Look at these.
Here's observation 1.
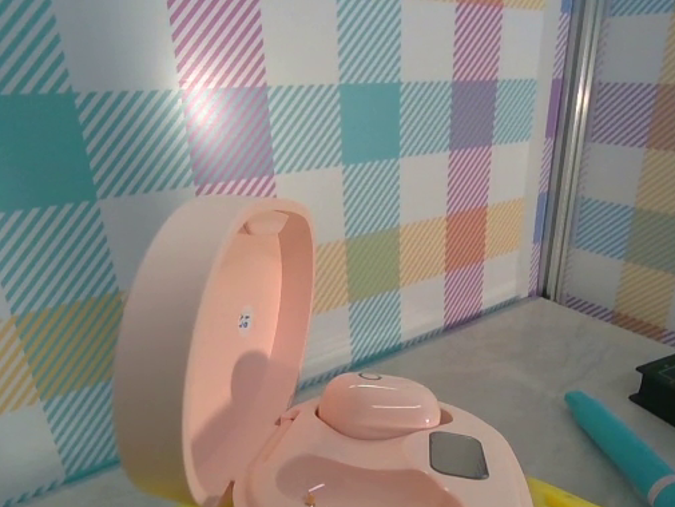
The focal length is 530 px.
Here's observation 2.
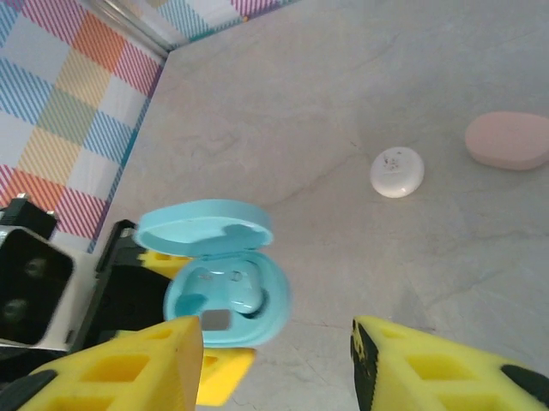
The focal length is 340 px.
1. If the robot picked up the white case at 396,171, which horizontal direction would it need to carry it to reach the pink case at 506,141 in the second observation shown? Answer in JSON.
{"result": "right"}
